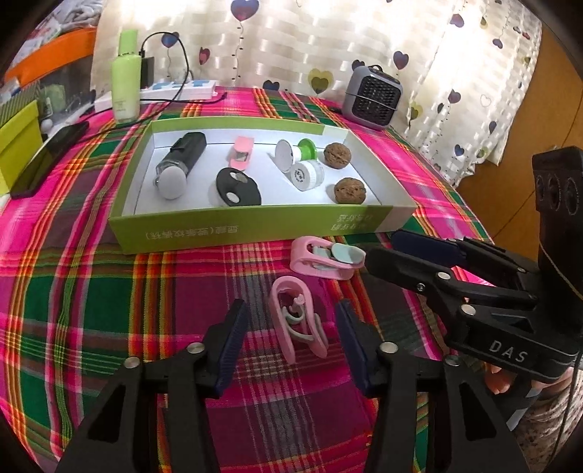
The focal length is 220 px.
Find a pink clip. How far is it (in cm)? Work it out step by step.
Position in the image: (300, 314)
Endpoints: (274, 326), (315, 313)
Apparent size = sqrt((315 - 274)^2 + (326 - 313)^2) = 43 px
Physical size ≈ 2.3 cm
Distance from the camera = focal length * physical size / apparent size = 220 * 2.3 / 43 = 11.8 cm
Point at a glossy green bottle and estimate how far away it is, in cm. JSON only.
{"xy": [126, 110], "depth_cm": 21.9}
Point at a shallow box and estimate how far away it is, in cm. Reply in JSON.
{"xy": [146, 222], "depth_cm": 10.9}
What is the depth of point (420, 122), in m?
0.584
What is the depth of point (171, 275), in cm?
12.6
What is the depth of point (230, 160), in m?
0.196
